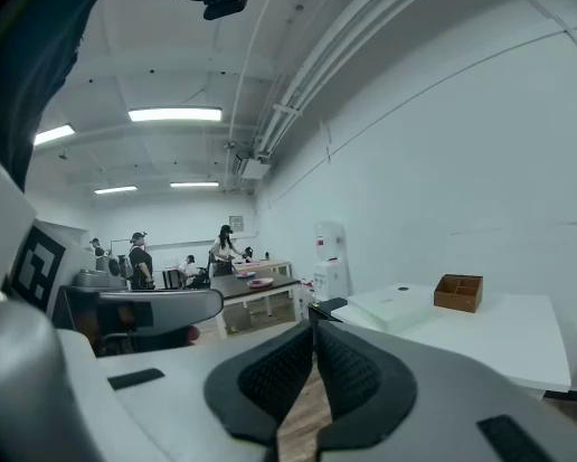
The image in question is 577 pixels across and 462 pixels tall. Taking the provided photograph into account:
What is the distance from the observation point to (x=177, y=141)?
317.3 centimetres

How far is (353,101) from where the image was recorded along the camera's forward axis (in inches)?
58.56

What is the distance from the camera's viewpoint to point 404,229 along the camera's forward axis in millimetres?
1138

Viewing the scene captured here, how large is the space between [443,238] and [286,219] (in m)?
2.773

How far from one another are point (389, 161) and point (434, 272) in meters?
0.958

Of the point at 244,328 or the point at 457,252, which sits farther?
the point at 244,328

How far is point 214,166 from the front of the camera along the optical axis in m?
4.437

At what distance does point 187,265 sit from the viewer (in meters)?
4.361

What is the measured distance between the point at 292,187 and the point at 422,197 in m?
2.332

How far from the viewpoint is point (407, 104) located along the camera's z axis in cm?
96.0

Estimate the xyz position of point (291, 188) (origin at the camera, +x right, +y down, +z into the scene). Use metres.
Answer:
(0.043, -0.788, 3.096)

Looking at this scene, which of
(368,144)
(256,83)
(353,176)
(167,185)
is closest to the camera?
(368,144)

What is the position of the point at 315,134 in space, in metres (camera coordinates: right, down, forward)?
(0.360, -1.384, 2.222)

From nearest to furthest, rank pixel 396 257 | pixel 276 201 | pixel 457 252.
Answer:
1. pixel 457 252
2. pixel 396 257
3. pixel 276 201

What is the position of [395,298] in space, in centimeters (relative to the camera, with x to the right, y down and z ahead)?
(48.2, 31.1, 64.5)

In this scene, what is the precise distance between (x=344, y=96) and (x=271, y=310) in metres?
3.355

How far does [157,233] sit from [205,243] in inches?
62.49

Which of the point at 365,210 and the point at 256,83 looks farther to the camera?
the point at 256,83

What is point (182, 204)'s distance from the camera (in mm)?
5159

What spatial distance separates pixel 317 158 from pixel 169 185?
4854 mm

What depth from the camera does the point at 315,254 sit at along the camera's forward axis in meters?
2.444

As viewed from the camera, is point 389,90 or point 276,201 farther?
point 276,201

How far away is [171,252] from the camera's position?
4.923 metres
